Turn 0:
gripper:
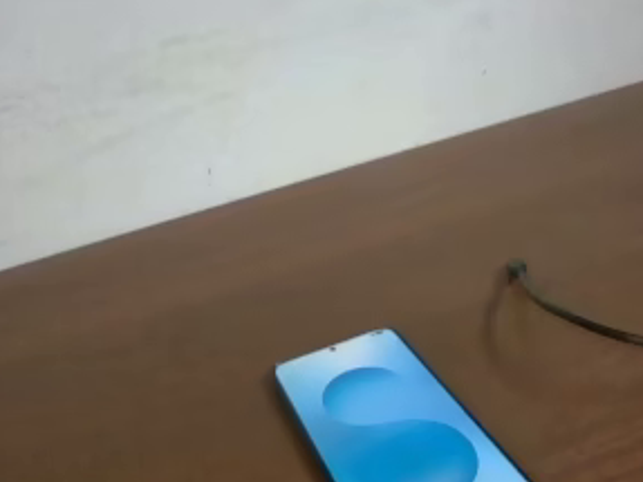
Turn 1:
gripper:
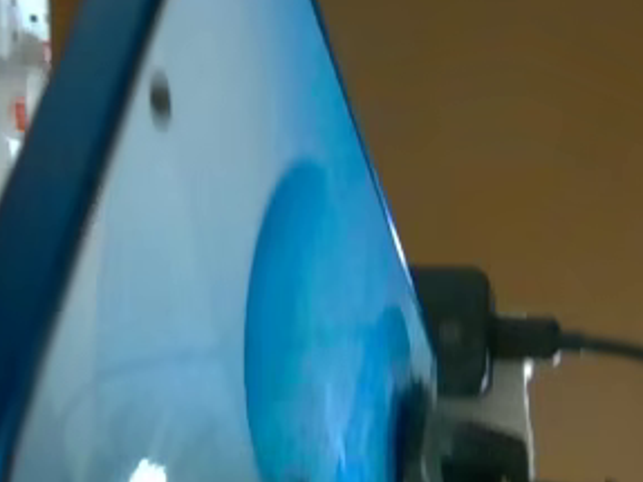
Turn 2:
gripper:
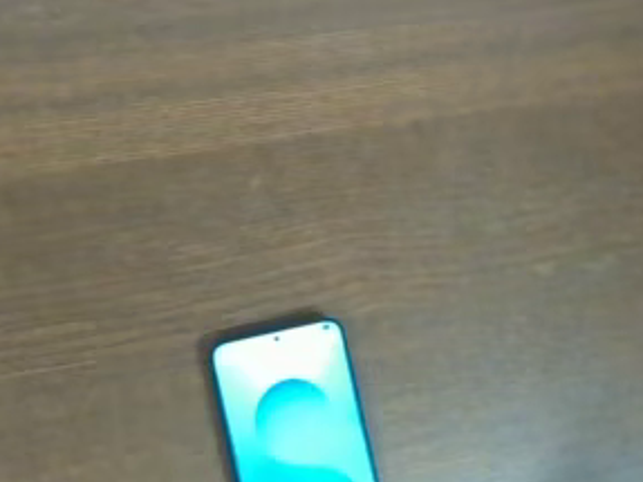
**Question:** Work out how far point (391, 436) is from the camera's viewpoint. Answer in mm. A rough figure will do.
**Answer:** 409 millimetres

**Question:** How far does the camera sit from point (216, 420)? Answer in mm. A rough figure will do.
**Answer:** 384 millimetres

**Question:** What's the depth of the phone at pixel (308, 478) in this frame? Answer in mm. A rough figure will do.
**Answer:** 384 millimetres

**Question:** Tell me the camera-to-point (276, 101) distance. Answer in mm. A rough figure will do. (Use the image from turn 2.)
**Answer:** 427 millimetres

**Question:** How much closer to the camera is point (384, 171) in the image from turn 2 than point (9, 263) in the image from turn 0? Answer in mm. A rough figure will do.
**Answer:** 149 millimetres

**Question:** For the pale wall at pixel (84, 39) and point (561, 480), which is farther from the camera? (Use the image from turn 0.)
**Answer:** the pale wall at pixel (84, 39)

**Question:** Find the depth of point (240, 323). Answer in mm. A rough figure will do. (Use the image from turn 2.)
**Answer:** 397 millimetres

